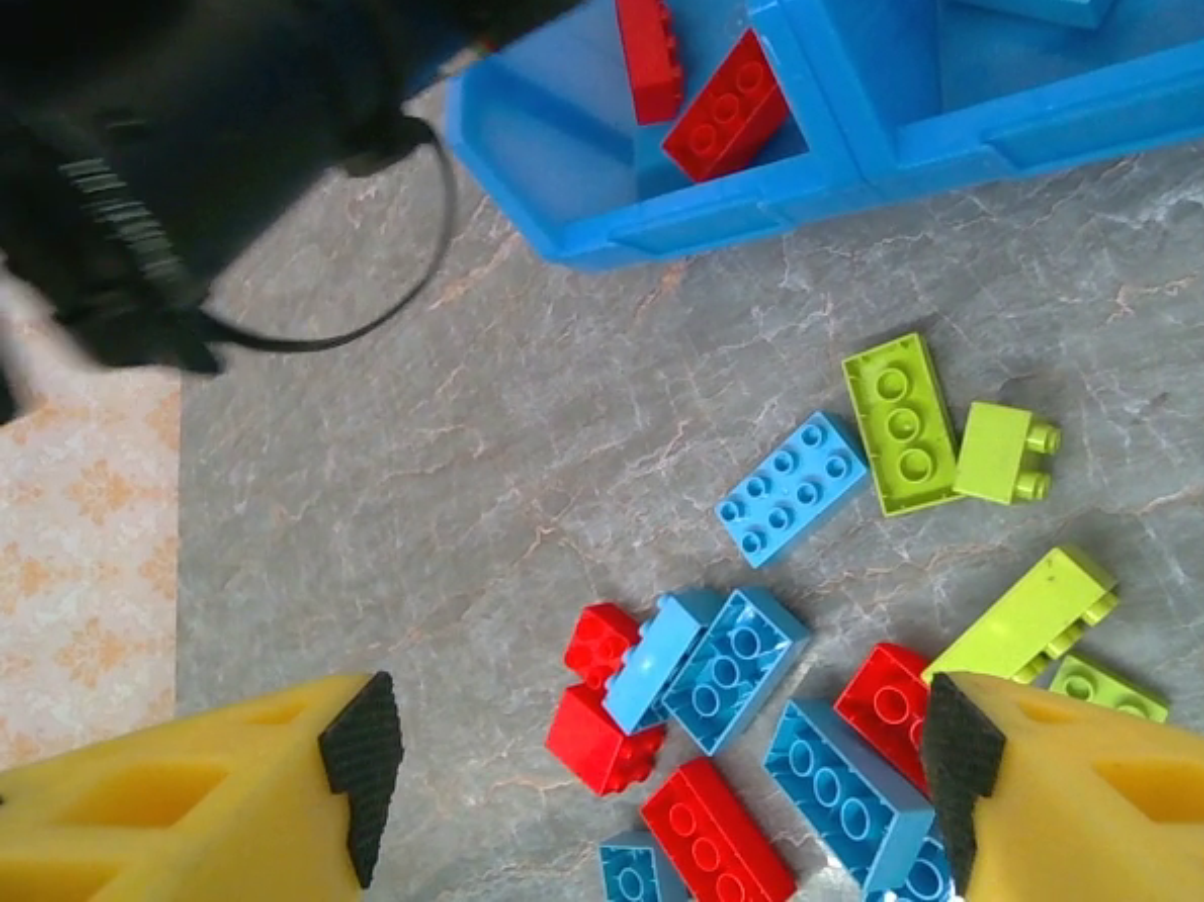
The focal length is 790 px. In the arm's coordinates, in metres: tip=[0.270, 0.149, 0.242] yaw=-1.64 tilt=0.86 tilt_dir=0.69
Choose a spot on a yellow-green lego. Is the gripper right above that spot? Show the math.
Yellow-green lego: at (1063, 597)
Spot straight below the gripper: (1048, 584)
Offset right in the image: about 0.004 m
Offset up in the image: about -0.004 m
Image right, in the arm's axes = (cos(yaw), sin(yaw)) = (cos(-1.64), sin(-1.64)) = (-0.069, -0.998)
Image up, in the arm's axes = (-sin(yaw), cos(yaw)) = (0.998, -0.069)
Move = offset right * image right + offset up * image up = 0.004 * (-0.069, -0.998) + (-0.004) * (0.998, -0.069) = (-0.004, -0.004) m
Goal = tip + move = (0.270, 0.149) + (-0.004, -0.004) = (0.266, 0.145) m
Distance to move = sqrt((-0.004)^2 + (-0.004)^2) = 0.006 m
Lined up (within 0.02 m)? 0.006 < 0.02, so yes
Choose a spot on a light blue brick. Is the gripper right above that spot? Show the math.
Light blue brick: at (871, 816)
Spot straight below the gripper: (1048, 584)
Offset right in the image: about -0.057 m
Offset up in the image: about -0.079 m
Image right, in the arm's axes = (cos(yaw), sin(yaw)) = (cos(-1.64), sin(-1.64)) = (-0.069, -0.998)
Image up, in the arm's axes = (-sin(yaw), cos(yaw)) = (0.998, -0.069)
Move = offset right * image right + offset up * image up = -0.057 * (-0.069, -0.998) + (-0.079) * (0.998, -0.069) = (-0.075, 0.062) m
Goal = tip + move = (0.270, 0.149) + (-0.075, 0.062) = (0.195, 0.211) m
Distance to move = sqrt((-0.075)^2 + 0.062^2) = 0.097 m
Lined up (within 0.02 m)? 0.097 >= 0.02, so no
